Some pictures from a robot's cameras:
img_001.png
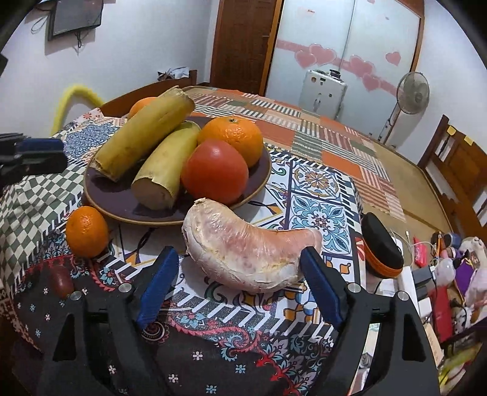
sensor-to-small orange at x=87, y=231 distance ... 0.093 meters
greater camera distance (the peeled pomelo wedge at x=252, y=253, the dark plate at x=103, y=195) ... The dark plate
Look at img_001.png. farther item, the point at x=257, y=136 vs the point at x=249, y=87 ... The point at x=249, y=87
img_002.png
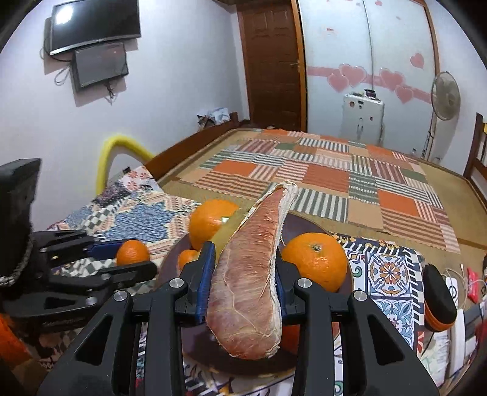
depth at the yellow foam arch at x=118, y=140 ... 1.079 meters
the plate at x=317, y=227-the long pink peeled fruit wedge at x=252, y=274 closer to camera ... The long pink peeled fruit wedge
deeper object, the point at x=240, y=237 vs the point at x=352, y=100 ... The point at x=352, y=100
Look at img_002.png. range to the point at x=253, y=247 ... 0.094 meters
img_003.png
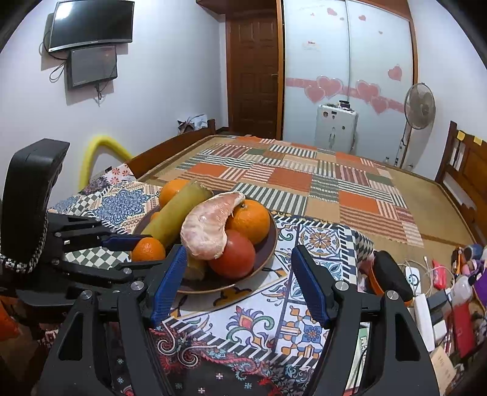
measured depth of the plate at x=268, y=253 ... 0.205 meters
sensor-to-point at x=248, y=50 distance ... 2.043 meters
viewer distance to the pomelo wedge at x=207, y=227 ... 0.174 meters
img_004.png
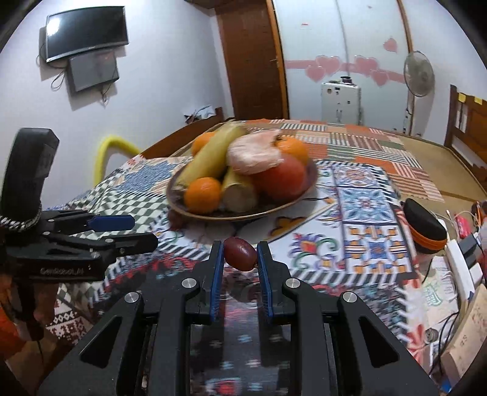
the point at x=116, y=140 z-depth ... 1.143 meters
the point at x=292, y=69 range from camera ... 1.603 meters
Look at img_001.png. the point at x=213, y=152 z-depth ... 0.119 meters
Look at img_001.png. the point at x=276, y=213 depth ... 0.170 meters
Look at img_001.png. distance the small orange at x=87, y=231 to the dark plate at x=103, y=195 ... 0.051 meters
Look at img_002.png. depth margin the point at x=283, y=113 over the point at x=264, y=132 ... 1.228 meters
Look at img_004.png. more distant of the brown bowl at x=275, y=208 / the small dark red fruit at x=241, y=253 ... The brown bowl
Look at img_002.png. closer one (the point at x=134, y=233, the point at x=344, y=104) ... The point at x=134, y=233
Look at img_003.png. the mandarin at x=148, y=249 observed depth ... 0.158 meters
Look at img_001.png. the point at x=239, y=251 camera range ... 0.106 meters
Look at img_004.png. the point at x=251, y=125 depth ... 1.203 meters
